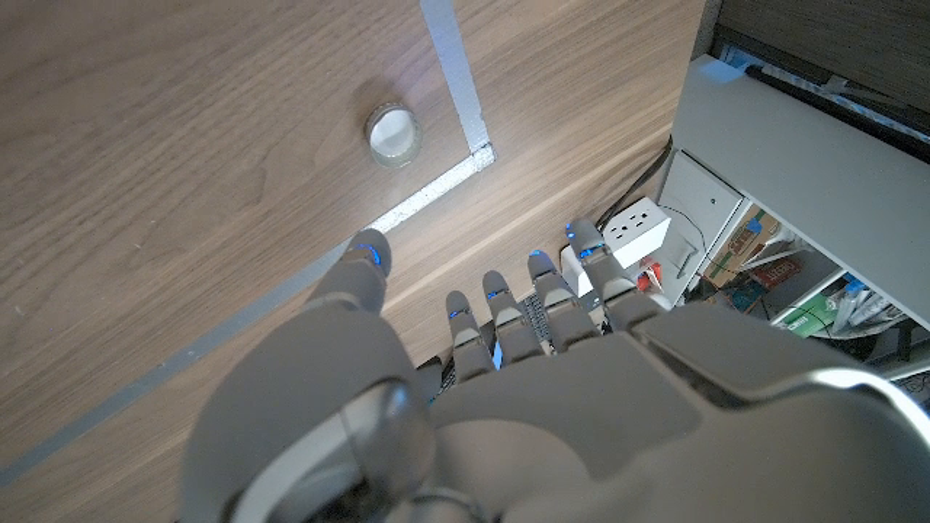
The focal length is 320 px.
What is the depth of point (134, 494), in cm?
41.6
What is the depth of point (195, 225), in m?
0.218
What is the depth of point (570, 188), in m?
0.362
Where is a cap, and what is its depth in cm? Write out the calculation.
Pixel: (390, 134)
Opposite edges: (366, 135), (419, 135)
Size in pixels = 419 - 366 = 53 px
Real size ≈ 3.9 cm
Distance = focal length × real size / size in pixels = 320 × 3.9 / 53 = 23.5 cm
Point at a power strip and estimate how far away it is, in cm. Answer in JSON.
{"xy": [635, 228], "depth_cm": 42.6}
